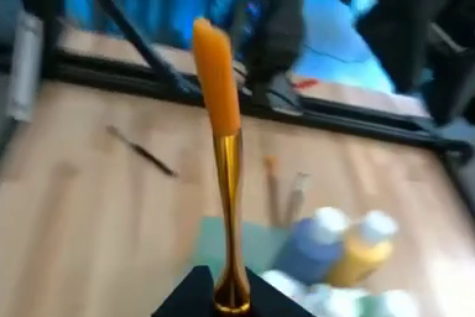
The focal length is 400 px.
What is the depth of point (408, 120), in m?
0.782
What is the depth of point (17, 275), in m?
0.437
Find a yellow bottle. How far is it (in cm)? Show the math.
Position in the image: (368, 242)
Endpoints: (346, 238), (376, 268)
Span in pixels = √((376 - 346)² + (268 - 238)²) = 42 px
True span ≈ 3.8 cm
Depth = focal length × true span / span in pixels = 400 × 3.8 / 42 = 36.2 cm
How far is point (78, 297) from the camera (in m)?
0.436
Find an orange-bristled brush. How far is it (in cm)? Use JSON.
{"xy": [226, 285], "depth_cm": 8.7}
